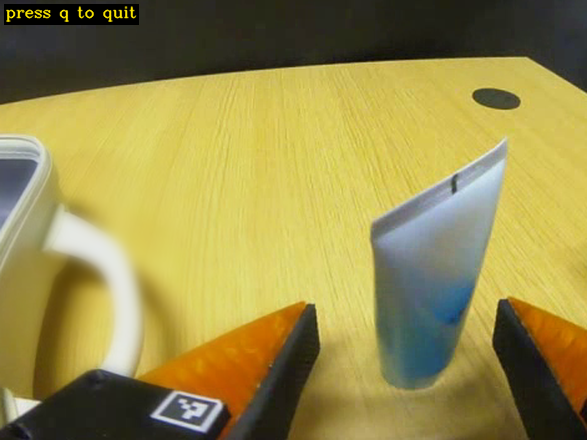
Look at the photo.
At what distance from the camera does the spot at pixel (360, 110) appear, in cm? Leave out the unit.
35.2
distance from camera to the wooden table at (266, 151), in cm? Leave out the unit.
31.3
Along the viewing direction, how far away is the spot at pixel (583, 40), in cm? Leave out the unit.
40.0
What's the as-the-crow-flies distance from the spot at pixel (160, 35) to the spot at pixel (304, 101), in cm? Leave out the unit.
20.8
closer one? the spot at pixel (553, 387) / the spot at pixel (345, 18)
spot at pixel (553, 387)
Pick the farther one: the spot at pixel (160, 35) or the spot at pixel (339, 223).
spot at pixel (160, 35)
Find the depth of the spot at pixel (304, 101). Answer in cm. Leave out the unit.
37.6
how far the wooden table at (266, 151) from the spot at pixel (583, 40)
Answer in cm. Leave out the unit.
49.9
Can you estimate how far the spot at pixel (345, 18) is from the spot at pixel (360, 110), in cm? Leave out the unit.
15.5
